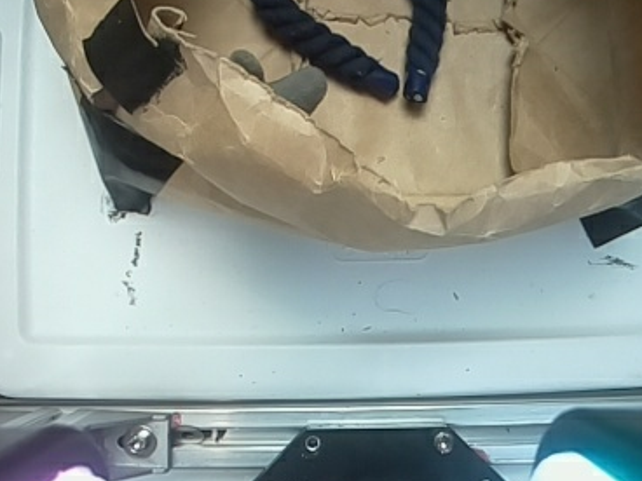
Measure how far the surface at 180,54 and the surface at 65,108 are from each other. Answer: Looks like 158 mm.
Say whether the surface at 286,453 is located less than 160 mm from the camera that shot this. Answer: No.
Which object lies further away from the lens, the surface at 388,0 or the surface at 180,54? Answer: My answer is the surface at 388,0.
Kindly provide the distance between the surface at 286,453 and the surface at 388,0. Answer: Best guess: 232 mm.
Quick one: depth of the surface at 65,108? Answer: I'd say 292 mm.
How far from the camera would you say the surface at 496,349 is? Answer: Close to 283 mm.
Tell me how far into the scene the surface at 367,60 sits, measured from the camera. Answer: Roughly 281 mm from the viewpoint.
